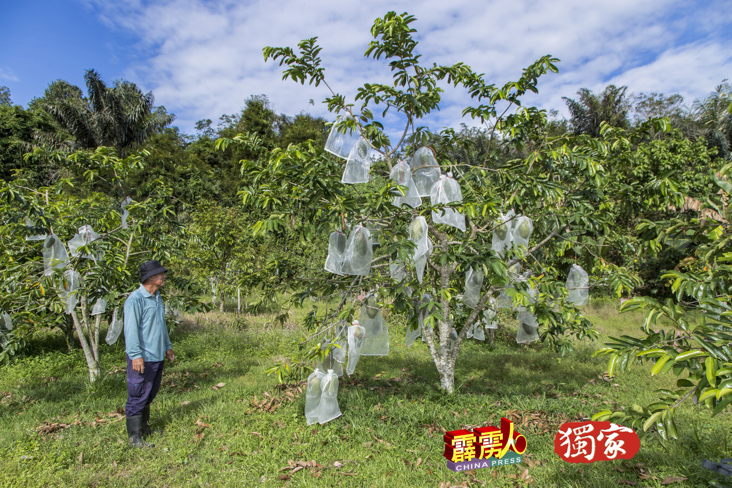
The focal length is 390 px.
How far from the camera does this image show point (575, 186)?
370 cm

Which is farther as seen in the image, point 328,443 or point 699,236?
point 328,443

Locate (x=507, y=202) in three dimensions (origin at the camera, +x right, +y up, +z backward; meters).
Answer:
(1.14, 0.34, -3.15)

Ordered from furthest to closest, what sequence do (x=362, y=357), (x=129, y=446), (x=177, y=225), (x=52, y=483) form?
(x=362, y=357) → (x=177, y=225) → (x=129, y=446) → (x=52, y=483)

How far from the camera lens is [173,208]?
4.15 metres

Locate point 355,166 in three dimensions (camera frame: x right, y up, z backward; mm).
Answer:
(-72, 535, -2684)

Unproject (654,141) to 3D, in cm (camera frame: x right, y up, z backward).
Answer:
(767, 274, -1034)

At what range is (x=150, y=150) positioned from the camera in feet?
62.6

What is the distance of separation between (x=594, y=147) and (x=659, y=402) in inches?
94.2

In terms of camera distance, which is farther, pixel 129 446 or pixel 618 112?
pixel 618 112

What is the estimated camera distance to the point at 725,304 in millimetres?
1479

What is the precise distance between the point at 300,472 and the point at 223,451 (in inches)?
26.6

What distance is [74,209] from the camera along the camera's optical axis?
4250 millimetres

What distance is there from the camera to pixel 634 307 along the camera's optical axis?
1540mm

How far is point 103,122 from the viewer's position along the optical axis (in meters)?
18.0

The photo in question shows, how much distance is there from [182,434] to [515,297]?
2.77 m

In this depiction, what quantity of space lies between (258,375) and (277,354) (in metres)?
1.03

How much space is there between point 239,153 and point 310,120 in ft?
70.7

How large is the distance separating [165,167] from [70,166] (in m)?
17.3

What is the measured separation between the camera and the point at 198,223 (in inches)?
339

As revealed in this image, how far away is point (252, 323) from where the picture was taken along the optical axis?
25.8 feet

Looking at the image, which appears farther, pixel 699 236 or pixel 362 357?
pixel 362 357

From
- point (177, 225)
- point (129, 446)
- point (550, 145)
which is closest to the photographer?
point (129, 446)
